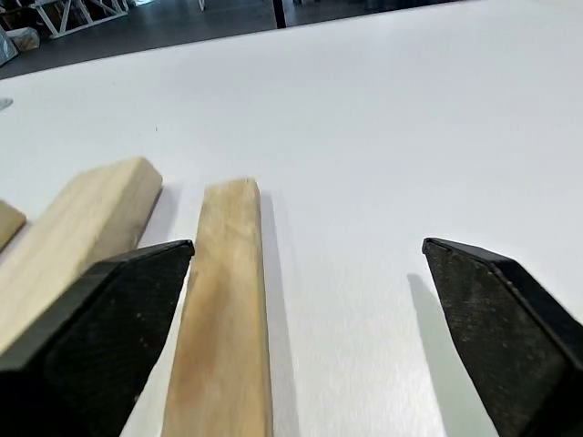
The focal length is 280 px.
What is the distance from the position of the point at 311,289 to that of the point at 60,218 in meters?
0.128

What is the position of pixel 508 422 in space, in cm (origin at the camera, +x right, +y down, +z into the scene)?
(4.6, 4.3, 6.1)

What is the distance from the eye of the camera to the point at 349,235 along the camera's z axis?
12.9cm

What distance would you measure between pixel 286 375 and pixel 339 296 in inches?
1.38

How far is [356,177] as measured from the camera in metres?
0.154

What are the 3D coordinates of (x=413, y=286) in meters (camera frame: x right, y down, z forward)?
(0.044, 0.022, 0.110)

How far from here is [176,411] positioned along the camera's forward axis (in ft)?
0.269

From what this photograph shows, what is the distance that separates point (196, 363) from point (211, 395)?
0.012 meters

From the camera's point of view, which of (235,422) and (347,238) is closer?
(235,422)

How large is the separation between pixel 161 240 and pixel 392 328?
113mm

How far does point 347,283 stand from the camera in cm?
11.4

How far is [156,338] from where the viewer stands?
7.7cm

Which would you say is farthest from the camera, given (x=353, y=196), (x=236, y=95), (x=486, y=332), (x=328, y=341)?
(x=236, y=95)

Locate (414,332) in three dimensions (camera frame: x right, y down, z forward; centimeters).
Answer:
(4.0, 3.6, 9.9)

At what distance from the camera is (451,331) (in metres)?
0.087

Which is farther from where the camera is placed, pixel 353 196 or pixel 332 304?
pixel 353 196

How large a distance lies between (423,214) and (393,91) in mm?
129

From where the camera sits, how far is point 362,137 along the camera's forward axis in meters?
0.177

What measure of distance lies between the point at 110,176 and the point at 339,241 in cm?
13.0

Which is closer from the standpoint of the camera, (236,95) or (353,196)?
(353,196)

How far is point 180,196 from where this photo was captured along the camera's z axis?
160mm

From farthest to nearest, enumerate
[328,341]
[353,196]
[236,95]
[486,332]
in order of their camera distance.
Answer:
1. [236,95]
2. [353,196]
3. [328,341]
4. [486,332]

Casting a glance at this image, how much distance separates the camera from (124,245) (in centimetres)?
13.4
